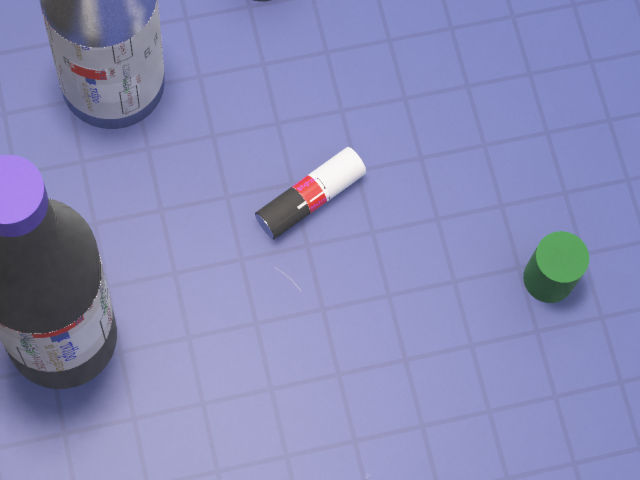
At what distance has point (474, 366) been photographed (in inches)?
35.01

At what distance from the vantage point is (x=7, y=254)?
2.289 ft

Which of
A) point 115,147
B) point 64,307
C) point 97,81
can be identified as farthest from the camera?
point 115,147

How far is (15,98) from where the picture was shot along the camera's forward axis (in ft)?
3.032

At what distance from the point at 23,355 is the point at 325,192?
0.635 feet

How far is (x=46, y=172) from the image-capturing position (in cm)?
91.1

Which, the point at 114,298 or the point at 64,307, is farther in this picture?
the point at 114,298

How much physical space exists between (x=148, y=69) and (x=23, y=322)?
7.31 inches

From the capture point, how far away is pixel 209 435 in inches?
34.24

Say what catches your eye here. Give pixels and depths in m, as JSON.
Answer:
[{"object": "cylinder", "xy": [556, 267], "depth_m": 0.868}, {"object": "battery", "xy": [310, 193], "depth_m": 0.897}]

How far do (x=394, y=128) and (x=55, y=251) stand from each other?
27.7 cm

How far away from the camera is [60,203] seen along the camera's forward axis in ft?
2.469

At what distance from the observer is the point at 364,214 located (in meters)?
0.914

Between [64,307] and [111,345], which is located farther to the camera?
[111,345]

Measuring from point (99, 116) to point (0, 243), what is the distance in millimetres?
229

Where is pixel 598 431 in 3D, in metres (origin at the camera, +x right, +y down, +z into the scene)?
(0.151, 0.104, 0.882)

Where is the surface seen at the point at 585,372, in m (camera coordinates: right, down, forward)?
(0.145, 0.073, 0.892)

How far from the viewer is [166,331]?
88.6cm
